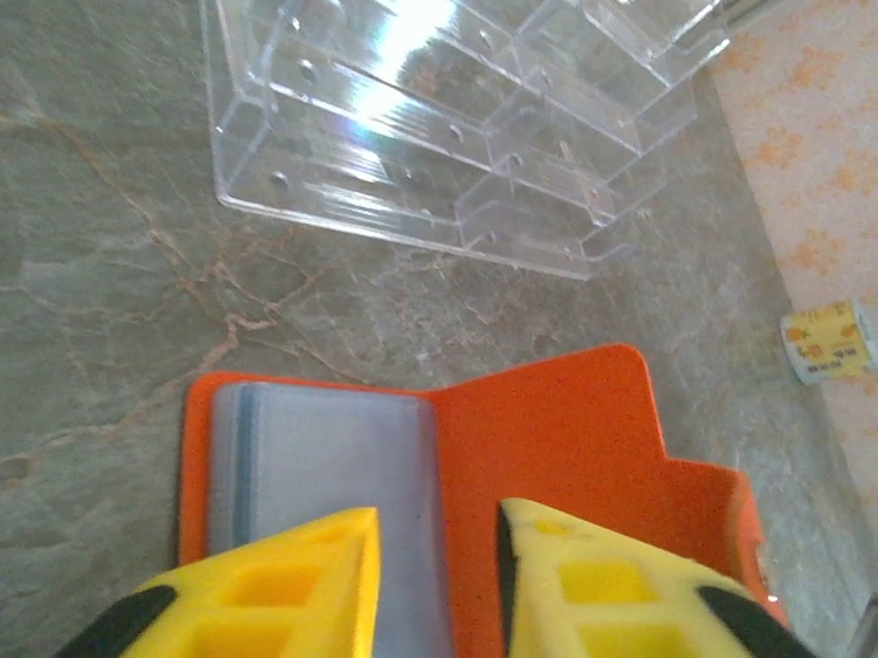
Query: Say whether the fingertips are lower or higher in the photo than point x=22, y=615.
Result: Higher
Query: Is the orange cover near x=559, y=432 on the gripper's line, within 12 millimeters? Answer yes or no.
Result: No
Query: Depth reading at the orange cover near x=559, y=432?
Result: Roughly 126 millimeters
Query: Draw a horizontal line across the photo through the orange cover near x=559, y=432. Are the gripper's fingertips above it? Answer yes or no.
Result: No
